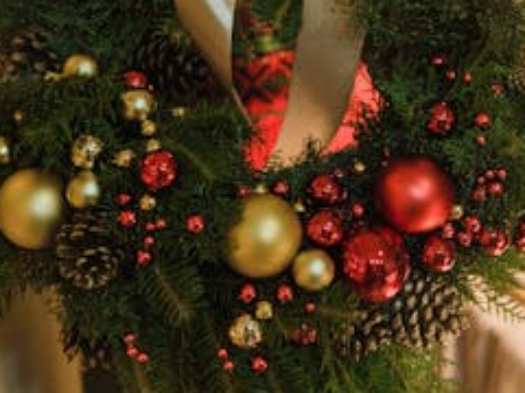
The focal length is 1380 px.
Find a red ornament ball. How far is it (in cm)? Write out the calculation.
Location: (414, 195)
Opposite edges: (379, 175), (451, 212)
Size in pixels = √((451 - 379)² + (212 - 175)²) = 81 px
Physical size ≈ 5.4 cm
Depth = focal length × physical size / size in pixels = 1380 × 5.4 / 81 = 92.0 cm
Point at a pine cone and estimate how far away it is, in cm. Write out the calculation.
Location: (410, 317)
Opposite edges: (346, 341), (462, 298)
Size in pixels = √((462 - 346)² + (341 - 298)²) = 124 px
Physical size ≈ 8.6 cm
Depth = focal length × physical size / size in pixels = 1380 × 8.6 / 124 = 95.7 cm
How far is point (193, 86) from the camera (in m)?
1.026
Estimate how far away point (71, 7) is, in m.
0.991
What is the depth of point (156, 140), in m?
0.914
